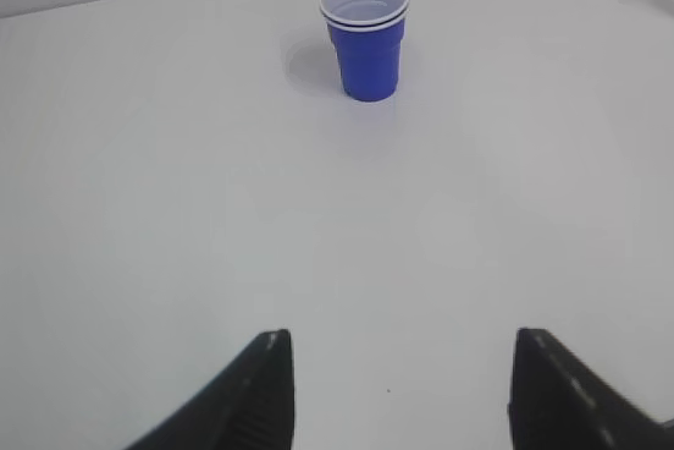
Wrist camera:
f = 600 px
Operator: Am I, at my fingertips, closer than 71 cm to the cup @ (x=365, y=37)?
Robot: Yes.
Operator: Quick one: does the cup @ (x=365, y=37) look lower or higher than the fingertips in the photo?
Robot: Higher.
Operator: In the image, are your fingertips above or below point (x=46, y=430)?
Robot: Above.
